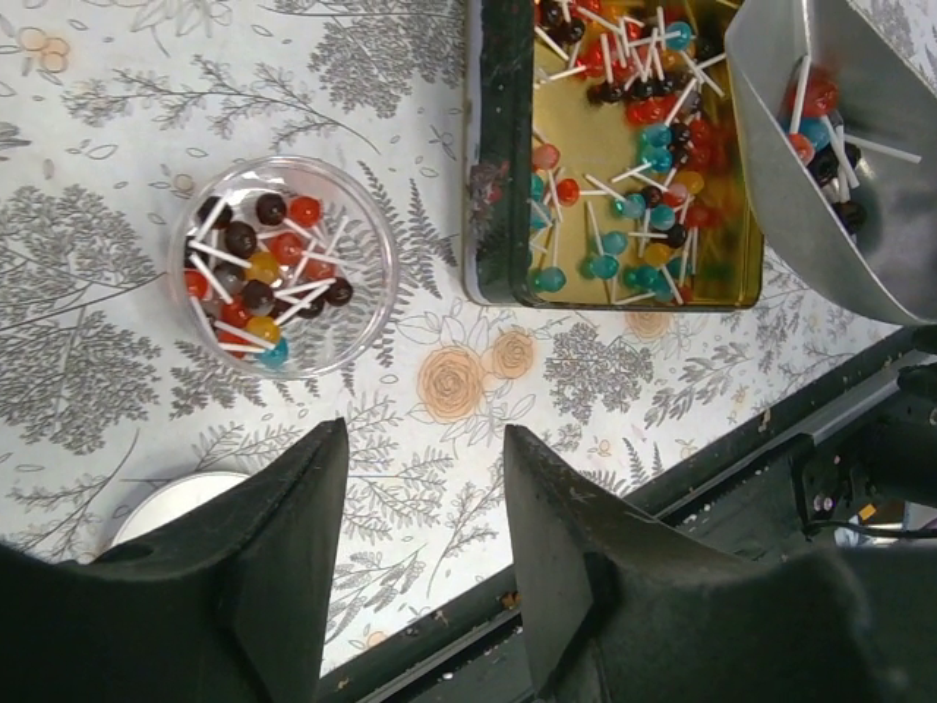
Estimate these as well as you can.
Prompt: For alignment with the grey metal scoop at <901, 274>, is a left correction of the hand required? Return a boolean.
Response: false

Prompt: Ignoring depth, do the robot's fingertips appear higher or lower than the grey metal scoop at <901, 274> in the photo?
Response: lower

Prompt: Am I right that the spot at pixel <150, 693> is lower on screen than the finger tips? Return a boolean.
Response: true

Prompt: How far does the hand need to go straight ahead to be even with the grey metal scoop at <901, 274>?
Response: ~101 millimetres

